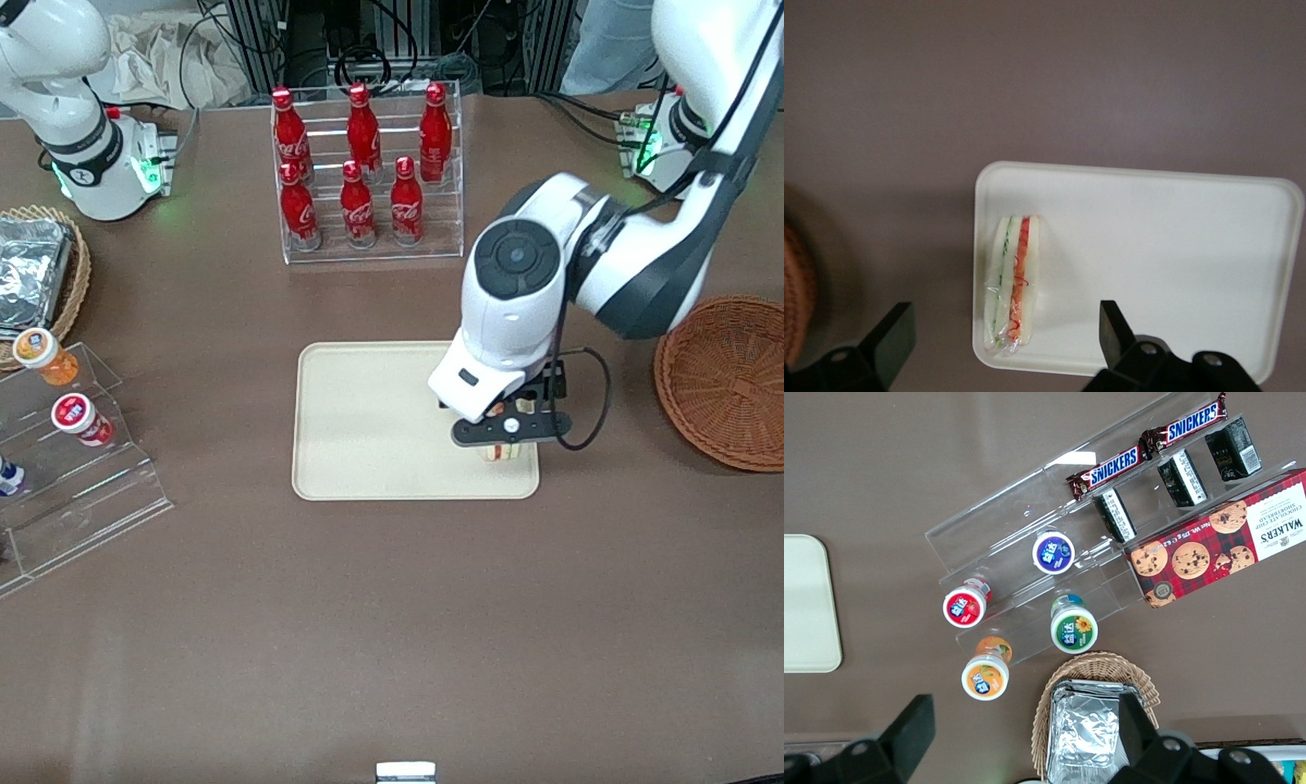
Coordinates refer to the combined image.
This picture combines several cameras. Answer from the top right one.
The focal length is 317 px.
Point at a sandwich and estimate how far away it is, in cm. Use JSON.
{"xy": [1011, 282], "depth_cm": 36.9}
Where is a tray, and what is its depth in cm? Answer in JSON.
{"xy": [1167, 246], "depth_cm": 37.6}
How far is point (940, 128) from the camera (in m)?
0.370
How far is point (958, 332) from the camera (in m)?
0.410
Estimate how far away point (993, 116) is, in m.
0.365
